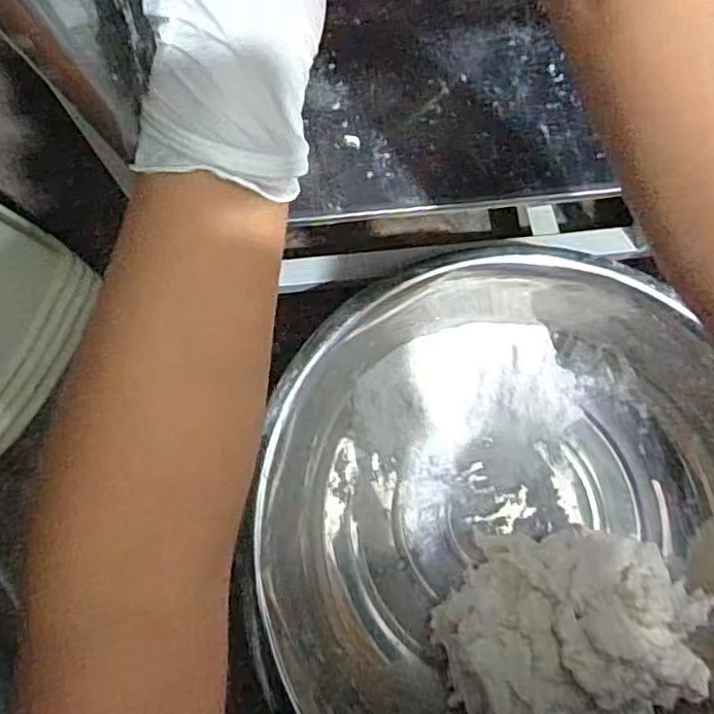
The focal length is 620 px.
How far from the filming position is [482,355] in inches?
25.49

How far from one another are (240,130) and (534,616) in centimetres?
50.7

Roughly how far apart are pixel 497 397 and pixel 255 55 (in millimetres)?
520

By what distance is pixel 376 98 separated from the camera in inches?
13.94

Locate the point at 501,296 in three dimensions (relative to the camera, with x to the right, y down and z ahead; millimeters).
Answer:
(152, -69, 666)

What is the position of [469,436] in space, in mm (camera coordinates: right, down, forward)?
(113, 75, 659)

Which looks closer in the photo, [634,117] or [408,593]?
[634,117]

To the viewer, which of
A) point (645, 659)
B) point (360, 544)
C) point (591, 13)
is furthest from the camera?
point (360, 544)

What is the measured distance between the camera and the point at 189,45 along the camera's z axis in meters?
0.18

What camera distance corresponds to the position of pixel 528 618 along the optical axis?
1.864 feet

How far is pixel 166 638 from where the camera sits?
0.23m

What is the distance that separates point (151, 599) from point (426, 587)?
449mm

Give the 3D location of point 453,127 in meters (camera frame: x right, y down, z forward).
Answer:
(0.058, -0.139, 0.357)

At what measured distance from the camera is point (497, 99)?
1.165ft

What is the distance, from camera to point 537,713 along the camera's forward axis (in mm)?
547

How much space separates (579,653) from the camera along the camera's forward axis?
54.7cm

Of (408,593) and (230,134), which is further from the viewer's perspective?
(408,593)

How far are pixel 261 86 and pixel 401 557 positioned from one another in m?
0.53

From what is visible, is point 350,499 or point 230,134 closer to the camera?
point 230,134

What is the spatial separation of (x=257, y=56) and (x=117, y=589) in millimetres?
185

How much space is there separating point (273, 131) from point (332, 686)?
0.47 metres

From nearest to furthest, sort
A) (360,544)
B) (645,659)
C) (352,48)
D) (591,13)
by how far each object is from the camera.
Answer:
(591,13), (352,48), (645,659), (360,544)

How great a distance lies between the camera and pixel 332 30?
35.1 centimetres
